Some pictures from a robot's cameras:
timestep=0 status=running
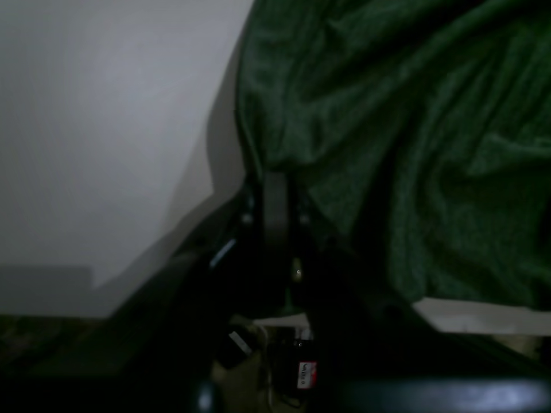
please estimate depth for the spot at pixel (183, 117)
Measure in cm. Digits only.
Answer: 11.7
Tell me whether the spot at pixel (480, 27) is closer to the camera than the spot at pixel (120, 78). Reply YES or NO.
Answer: NO
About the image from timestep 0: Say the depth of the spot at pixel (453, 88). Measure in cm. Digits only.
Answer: 13.0
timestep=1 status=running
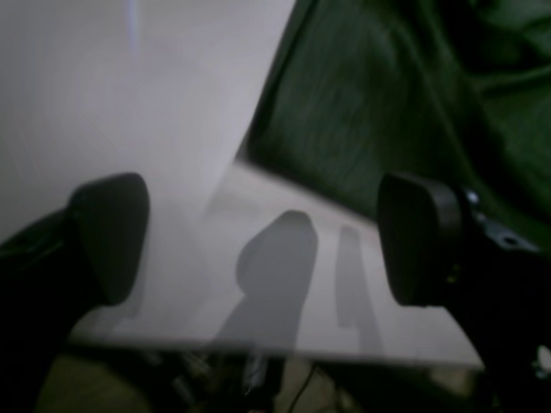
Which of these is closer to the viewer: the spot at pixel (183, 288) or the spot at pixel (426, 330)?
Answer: spot at pixel (183, 288)
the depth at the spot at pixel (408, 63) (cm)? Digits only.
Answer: 15.4
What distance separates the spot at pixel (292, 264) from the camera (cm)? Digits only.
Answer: 14.0
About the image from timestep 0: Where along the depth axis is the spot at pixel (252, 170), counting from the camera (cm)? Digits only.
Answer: 11.8
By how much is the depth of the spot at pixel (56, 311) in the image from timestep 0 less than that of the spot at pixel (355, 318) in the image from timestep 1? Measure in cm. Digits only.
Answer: 3.8
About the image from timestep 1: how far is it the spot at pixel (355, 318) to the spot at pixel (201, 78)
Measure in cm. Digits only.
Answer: 13.0
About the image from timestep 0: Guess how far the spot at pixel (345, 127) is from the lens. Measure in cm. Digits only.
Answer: 12.2
